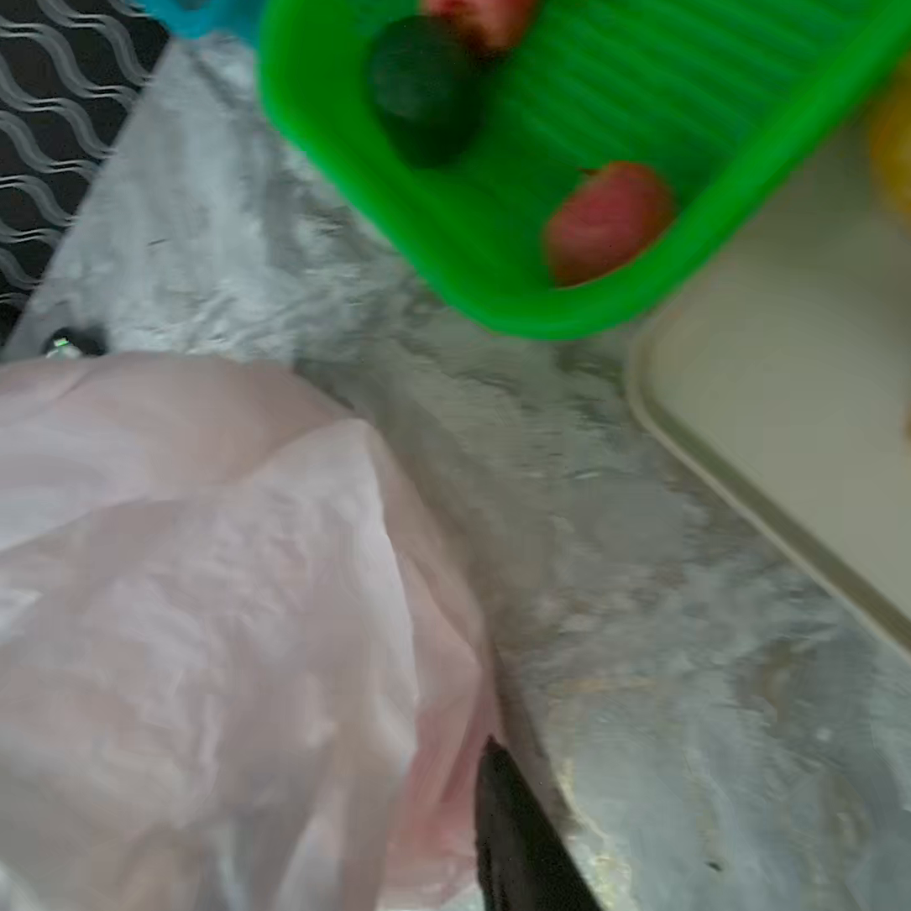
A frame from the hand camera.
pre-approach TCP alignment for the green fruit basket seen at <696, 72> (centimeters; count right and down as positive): [15.4, -12.1]
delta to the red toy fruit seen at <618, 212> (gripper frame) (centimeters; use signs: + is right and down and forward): [10.0, -6.7, 18.9]
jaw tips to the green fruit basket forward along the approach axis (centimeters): 25.7
